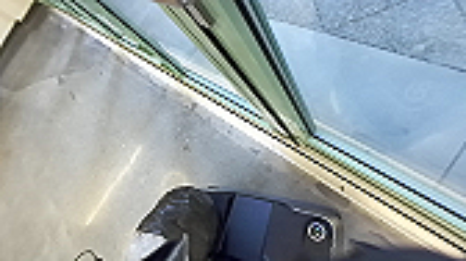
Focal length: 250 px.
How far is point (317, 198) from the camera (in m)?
1.096
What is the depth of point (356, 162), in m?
0.863
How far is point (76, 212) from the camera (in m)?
1.758
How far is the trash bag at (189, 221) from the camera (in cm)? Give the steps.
True size: about 23.4 cm
Opposite edges: (157, 204), (215, 236)
Apparent size = sqrt((215 - 157)^2 + (236 - 204)^2) = 66 px
Depth = focal length * true size / apparent size = 250 * 23.4 / 66 = 88.6 cm
